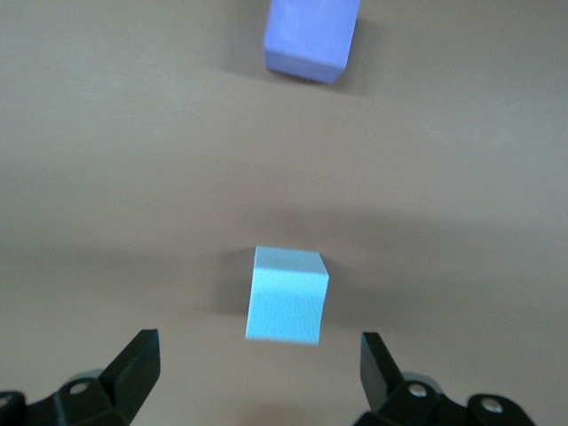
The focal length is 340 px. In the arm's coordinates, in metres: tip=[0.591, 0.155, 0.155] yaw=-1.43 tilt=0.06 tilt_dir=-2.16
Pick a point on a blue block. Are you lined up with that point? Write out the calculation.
Blue block: at (286, 295)
Going straight down, the gripper lands at: (264, 272)
Error right in the image ≈ 0.016 m
Error up in the image ≈ -0.020 m
Image right, in the arm's axes = (cos(yaw), sin(yaw)) = (cos(-1.43), sin(-1.43)) = (0.140, -0.990)
Image up, in the arm's axes = (-sin(yaw), cos(yaw)) = (0.990, 0.140)
Move = error right × image right + error up × image up = 0.016 × (0.140, -0.990) + (-0.020) × (0.990, 0.140) = (-0.018, -0.019) m
New position = tip + move = (0.591, 0.155) + (-0.018, -0.019) = (0.573, 0.136) m
Distance to move = √((-0.018)² + (-0.019)²) = 0.026 m
Lined up (within 0.02 m)? 0.026 ≥ 0.02, so no
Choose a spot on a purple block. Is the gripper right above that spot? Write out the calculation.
Purple block: at (311, 36)
Going straight down, the gripper lands at: (264, 272)
Error right in the image ≈ 0.035 m
Error up in the image ≈ 0.168 m
Image right, in the arm's axes = (cos(yaw), sin(yaw)) = (cos(-1.43), sin(-1.43)) = (0.140, -0.990)
Image up, in the arm's axes = (-sin(yaw), cos(yaw)) = (0.990, 0.140)
Move = error right × image right + error up × image up = 0.035 × (0.140, -0.990) + 0.168 × (0.990, 0.140) = (0.171, -0.011) m
New position = tip + move = (0.591, 0.155) + (0.171, -0.011) = (0.762, 0.144) m
Distance to move = √(0.171² + (-0.011)²) = 0.171 m
Lined up (within 0.02 m)? 0.171 ≥ 0.02, so no
